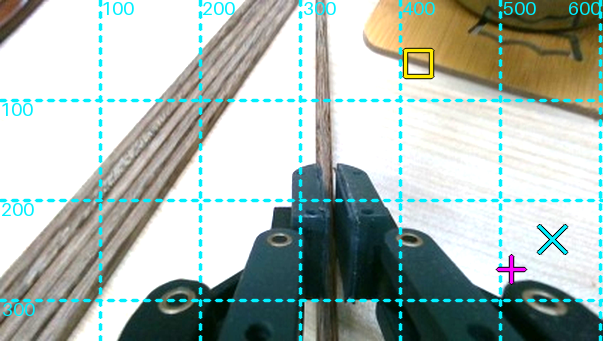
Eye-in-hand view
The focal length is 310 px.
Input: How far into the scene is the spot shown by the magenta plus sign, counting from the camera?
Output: roughly 102 millimeters
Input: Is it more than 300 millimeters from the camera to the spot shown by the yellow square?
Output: no
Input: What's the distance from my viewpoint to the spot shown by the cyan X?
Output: roughly 105 millimeters
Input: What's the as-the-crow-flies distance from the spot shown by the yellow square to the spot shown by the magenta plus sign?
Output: roughly 92 millimeters
